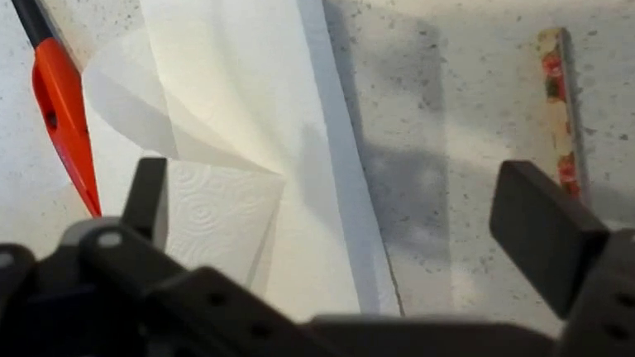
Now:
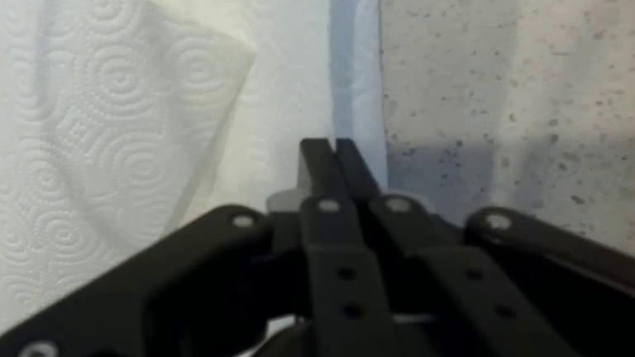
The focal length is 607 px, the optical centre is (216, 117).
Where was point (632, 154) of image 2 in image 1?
hidden
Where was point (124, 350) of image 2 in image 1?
on the gripper
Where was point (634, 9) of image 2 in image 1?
[526, 130]
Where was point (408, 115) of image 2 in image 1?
[399, 195]
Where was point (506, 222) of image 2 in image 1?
on the gripper
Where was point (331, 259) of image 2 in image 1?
on the gripper
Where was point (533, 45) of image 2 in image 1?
[469, 152]
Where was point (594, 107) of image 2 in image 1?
hidden
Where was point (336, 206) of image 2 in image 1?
on the gripper
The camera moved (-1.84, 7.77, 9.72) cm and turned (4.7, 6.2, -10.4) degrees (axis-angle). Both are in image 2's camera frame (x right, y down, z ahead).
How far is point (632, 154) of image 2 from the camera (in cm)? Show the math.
Same point in image 1: hidden, so can't triangulate
Depth ≈ 17.6 cm
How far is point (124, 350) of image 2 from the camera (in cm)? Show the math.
Same point in image 1: it moves with the camera, so can't triangulate
Depth ≈ 8.8 cm
